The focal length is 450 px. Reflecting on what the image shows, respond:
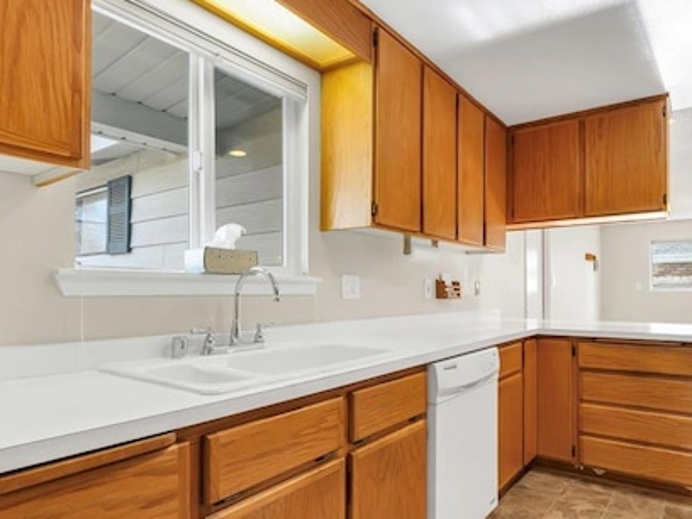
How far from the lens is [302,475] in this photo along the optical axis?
1.17m

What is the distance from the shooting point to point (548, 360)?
255cm

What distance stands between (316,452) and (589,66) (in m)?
2.19

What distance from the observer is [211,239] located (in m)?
1.81

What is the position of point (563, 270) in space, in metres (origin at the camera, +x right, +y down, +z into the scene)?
(2.66, 0.13, 5.14)

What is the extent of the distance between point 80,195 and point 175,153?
0.40 metres

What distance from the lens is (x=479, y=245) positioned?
275 centimetres

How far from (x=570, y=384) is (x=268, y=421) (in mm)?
2065

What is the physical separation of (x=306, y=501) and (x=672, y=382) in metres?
2.07

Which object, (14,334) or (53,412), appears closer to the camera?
(53,412)

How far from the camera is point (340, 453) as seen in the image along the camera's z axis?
1283mm

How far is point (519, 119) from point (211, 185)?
2.09 m

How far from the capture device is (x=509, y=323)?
2.97m

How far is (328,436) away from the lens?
1237 millimetres

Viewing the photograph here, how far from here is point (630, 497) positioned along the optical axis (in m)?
2.16

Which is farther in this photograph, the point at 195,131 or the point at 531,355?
the point at 531,355

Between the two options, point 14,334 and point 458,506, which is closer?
point 14,334

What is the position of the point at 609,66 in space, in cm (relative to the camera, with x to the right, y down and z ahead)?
(133, -97, 213)

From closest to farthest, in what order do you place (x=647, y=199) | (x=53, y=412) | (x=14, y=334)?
(x=53, y=412) < (x=14, y=334) < (x=647, y=199)

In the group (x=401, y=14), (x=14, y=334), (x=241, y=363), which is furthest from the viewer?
(x=401, y=14)

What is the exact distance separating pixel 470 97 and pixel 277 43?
1207 millimetres

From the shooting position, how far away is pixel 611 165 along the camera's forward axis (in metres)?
2.57

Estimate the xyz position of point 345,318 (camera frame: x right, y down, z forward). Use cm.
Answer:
(1, 28, 216)
